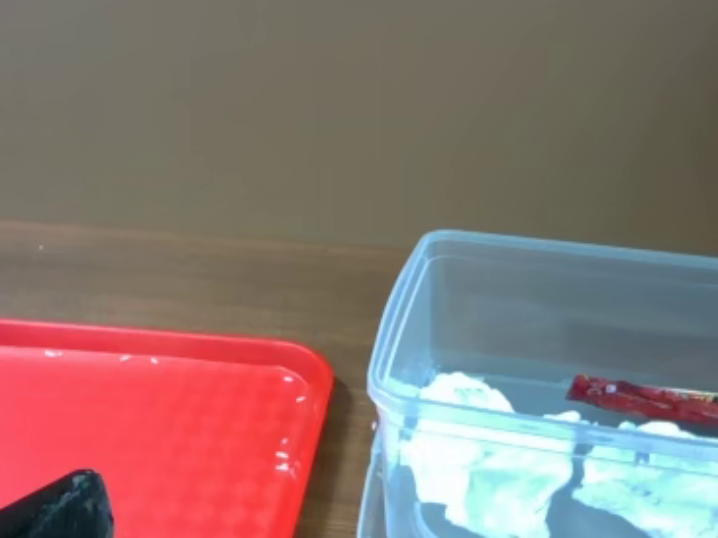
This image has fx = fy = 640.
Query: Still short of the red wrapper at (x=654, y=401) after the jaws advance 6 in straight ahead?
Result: Yes
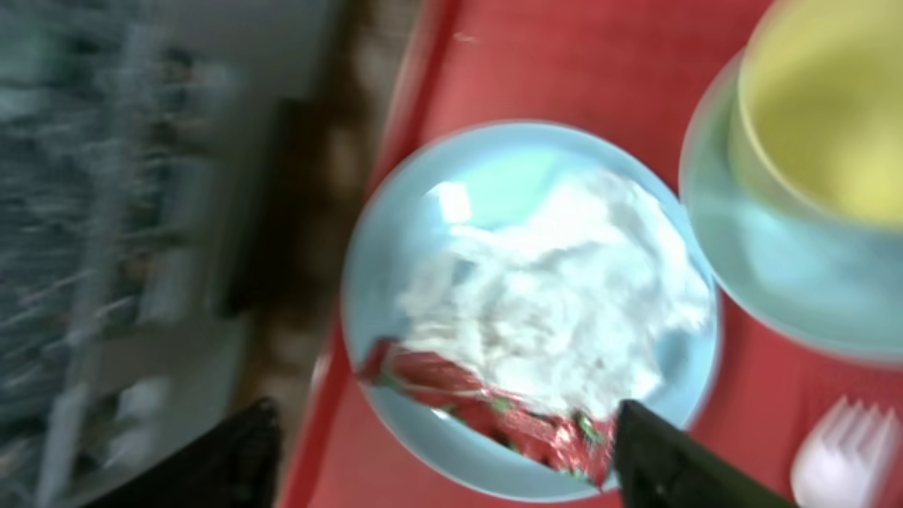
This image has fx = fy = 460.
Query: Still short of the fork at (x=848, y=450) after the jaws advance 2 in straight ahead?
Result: Yes
